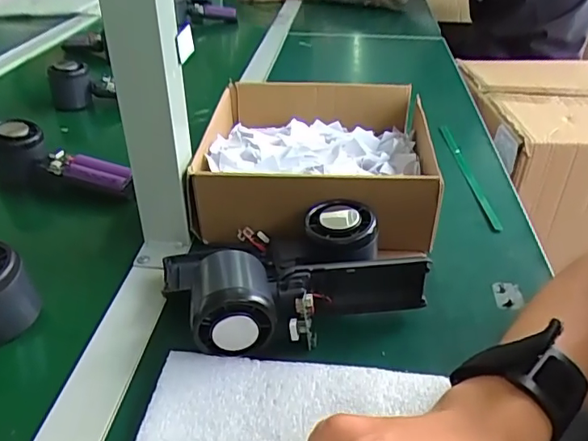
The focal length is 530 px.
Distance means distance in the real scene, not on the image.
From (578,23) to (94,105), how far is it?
1076 mm

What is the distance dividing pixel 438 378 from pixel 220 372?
0.445 ft

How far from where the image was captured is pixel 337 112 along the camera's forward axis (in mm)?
624

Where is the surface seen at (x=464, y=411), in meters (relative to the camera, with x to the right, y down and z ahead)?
(0.078, 0.088, 0.246)

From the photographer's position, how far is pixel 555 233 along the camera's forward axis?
86.2cm

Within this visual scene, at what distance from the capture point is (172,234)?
1.471 ft

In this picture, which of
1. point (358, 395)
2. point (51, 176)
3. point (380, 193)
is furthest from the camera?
point (51, 176)

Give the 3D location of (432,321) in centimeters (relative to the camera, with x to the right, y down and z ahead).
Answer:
(10.1, 7.4, 39.0)

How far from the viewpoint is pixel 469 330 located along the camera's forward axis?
38.7 cm

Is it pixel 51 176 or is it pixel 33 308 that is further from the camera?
pixel 51 176

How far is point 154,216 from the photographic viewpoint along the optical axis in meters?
0.439

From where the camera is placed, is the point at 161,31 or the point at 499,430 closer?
the point at 499,430

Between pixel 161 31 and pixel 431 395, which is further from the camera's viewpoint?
pixel 161 31

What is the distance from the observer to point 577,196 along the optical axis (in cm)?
83.1

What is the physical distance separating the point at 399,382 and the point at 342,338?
56 mm

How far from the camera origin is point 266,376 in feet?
1.082

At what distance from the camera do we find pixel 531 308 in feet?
1.109

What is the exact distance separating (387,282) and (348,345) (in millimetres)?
51

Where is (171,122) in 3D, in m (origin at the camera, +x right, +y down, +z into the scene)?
(-0.091, -0.073, 0.391)

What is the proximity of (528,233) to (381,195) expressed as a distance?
0.170m

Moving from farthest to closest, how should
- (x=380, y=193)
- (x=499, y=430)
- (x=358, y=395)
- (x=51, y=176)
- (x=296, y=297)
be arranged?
(x=51, y=176)
(x=380, y=193)
(x=296, y=297)
(x=358, y=395)
(x=499, y=430)

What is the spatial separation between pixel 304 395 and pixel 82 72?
58.6cm

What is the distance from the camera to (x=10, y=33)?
1.217m
